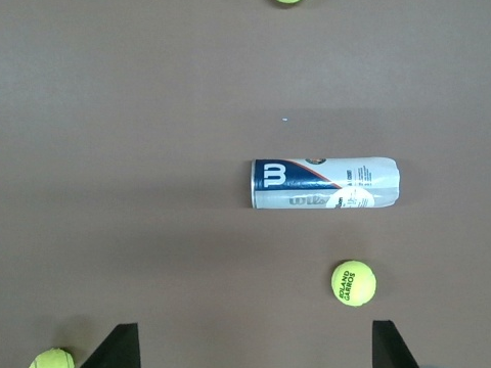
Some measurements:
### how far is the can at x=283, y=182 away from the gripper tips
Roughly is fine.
40 cm in a straight line.

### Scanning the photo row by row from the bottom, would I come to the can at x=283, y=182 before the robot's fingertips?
No.

